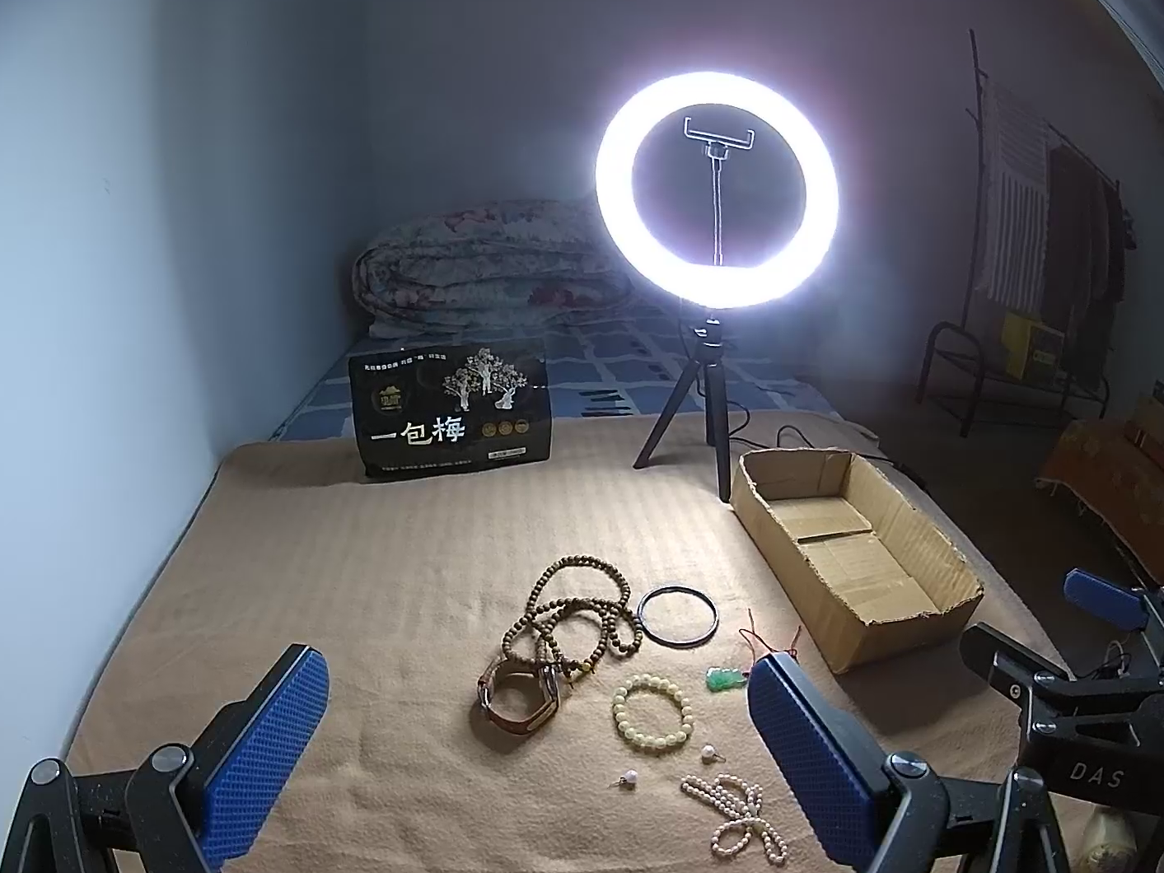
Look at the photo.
Input: What's the z-distance of the black snack bag from the camera?
[A] 0.340 m
[B] 0.579 m
Output: [B] 0.579 m
Input: Please work out how wide the black snack bag is.
[A] 0.090 m
[B] 0.151 m
Output: [B] 0.151 m
Input: What length does the black snack bag have?
[A] 0.451 m
[B] 0.873 m
[C] 0.233 m
[D] 0.120 m
Output: [C] 0.233 m
Input: Tell me the distance from the viewpoint to the tan blanket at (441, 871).
[A] 0.468 m
[B] 0.240 m
[C] 0.123 m
[D] 0.063 m
Output: [B] 0.240 m
Input: Depth-wise, the cardboard box at (876, 585) or the tripod: which comes first?
[A] the tripod
[B] the cardboard box
Output: [B] the cardboard box
